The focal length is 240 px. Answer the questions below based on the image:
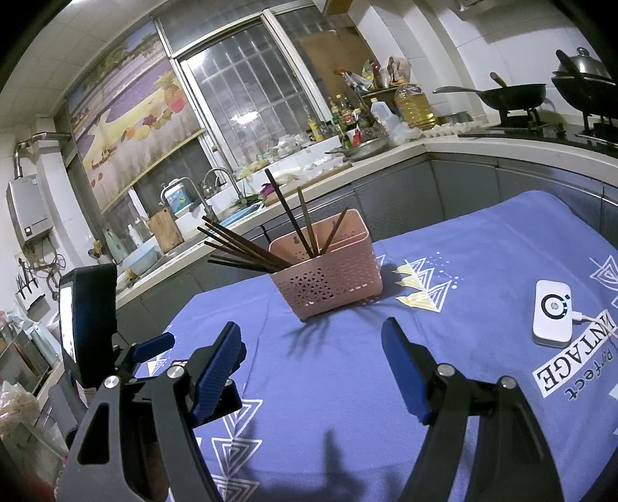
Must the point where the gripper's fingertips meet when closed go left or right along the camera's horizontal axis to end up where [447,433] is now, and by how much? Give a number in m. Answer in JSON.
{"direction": "right", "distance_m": 0.038}

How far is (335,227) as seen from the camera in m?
0.35

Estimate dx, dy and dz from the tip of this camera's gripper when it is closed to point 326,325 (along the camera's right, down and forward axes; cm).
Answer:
(2.3, 5.8, 22.9)

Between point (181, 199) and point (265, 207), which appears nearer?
point (265, 207)

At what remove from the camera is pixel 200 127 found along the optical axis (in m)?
1.17

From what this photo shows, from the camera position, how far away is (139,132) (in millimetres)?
1067

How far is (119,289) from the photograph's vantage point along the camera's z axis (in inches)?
41.79

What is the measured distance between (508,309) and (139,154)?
181.7 cm

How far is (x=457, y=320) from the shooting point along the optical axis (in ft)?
0.83

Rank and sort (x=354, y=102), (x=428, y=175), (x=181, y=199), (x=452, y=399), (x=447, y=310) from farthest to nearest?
(x=181, y=199)
(x=354, y=102)
(x=428, y=175)
(x=447, y=310)
(x=452, y=399)

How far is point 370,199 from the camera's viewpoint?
874mm

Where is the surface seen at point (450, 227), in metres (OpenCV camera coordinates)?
(0.292, -0.077, 0.432)

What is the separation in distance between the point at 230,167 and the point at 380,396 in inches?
57.00

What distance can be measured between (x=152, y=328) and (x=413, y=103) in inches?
67.32

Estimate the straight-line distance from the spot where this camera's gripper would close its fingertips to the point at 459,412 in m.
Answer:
0.09

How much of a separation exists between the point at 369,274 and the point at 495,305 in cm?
19.2

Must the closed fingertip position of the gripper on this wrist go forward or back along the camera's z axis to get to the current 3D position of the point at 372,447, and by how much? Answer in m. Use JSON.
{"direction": "forward", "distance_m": 0.047}

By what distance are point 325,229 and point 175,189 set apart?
1.24 m

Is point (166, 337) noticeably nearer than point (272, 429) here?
Yes

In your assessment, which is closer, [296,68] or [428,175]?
[428,175]

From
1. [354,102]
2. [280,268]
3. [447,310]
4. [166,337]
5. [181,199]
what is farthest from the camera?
[181,199]

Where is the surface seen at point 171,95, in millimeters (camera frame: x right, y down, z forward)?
(-885, -1078, 1027)

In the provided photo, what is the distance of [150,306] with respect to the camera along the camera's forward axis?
0.96 meters

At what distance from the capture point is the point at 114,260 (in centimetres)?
130.3

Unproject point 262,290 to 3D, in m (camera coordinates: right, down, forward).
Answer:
(-0.115, 0.062, 0.552)

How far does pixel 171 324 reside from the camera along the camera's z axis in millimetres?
604

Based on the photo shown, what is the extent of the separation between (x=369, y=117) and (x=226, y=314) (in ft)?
3.78
